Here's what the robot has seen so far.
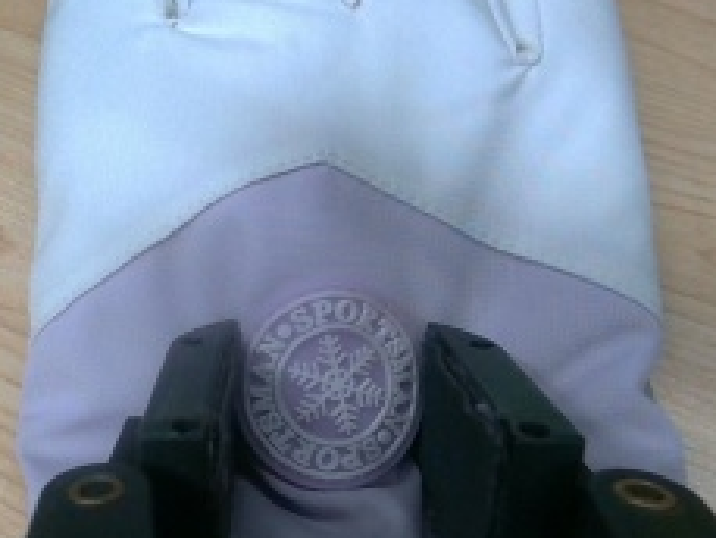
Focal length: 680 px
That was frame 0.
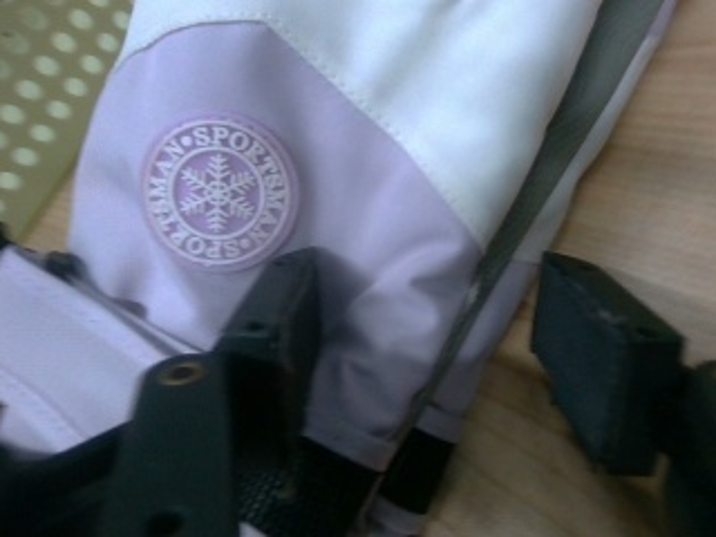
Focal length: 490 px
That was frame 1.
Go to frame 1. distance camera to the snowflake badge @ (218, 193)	100 mm
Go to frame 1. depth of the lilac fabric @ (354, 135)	99 mm
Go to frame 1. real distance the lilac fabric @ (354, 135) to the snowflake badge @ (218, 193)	30 mm
